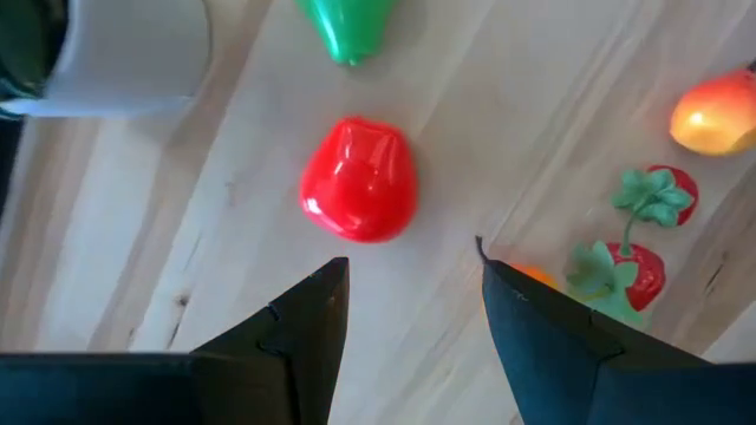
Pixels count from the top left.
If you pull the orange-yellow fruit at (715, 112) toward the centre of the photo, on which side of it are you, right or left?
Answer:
Left.
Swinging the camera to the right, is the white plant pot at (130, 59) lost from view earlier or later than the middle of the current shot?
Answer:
Earlier.
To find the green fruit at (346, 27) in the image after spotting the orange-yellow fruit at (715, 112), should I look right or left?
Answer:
Left.
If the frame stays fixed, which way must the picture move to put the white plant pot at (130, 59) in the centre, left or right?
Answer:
Right.
